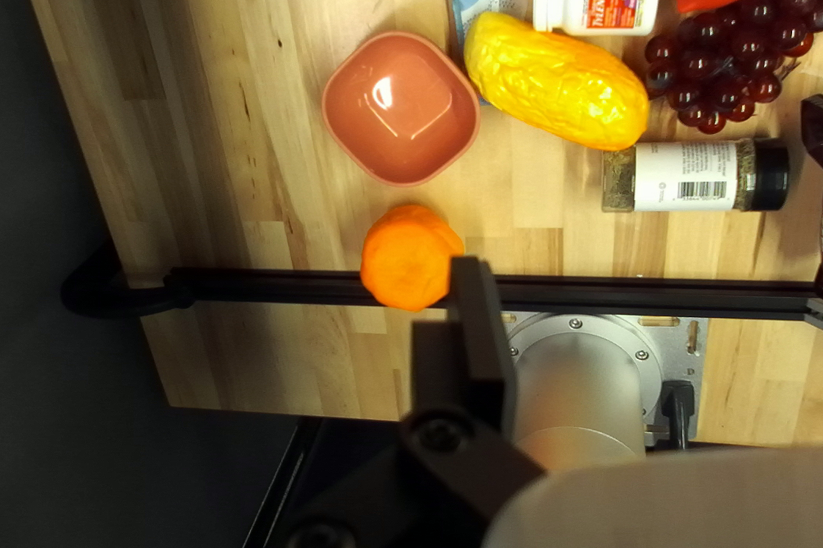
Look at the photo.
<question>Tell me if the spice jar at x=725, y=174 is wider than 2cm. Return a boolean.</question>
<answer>true</answer>
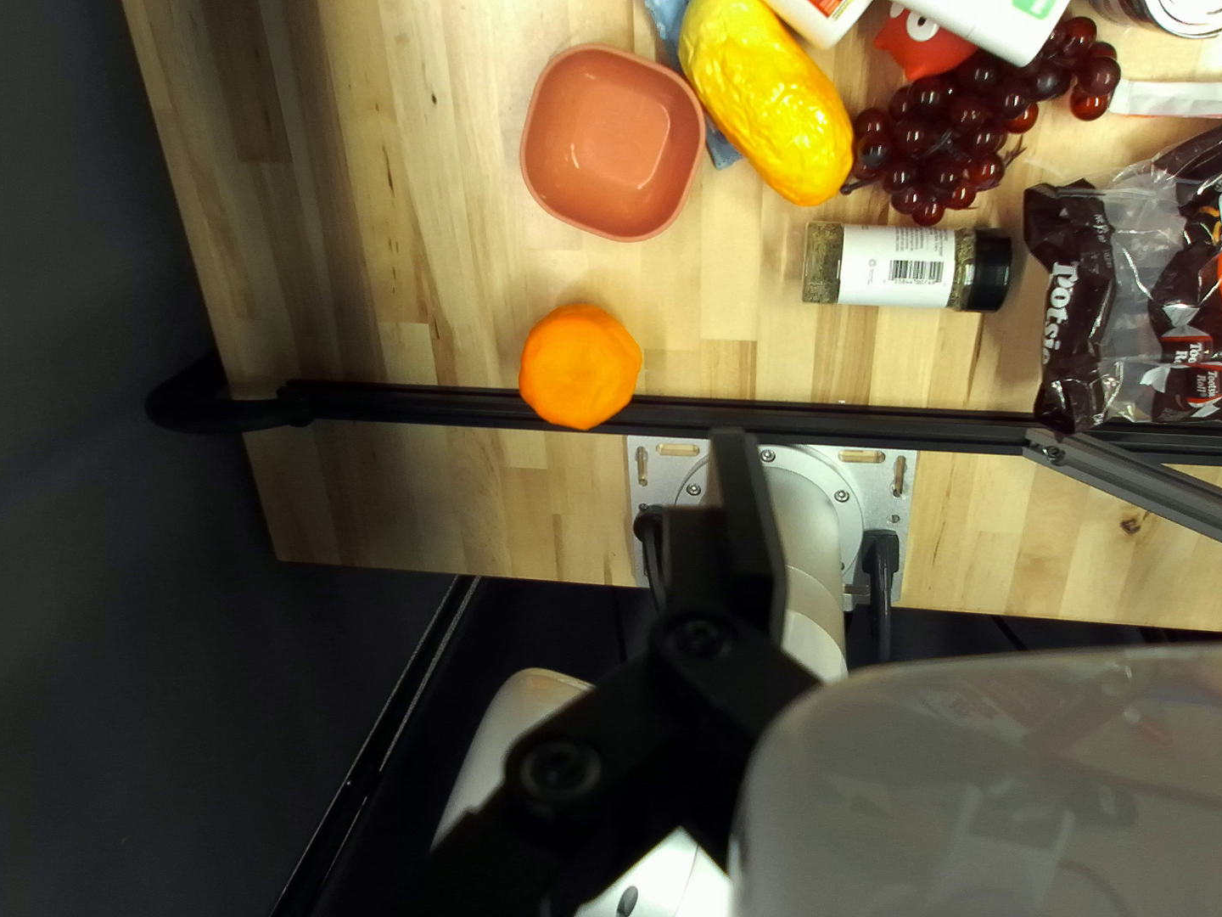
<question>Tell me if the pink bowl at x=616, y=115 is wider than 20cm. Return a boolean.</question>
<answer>false</answer>
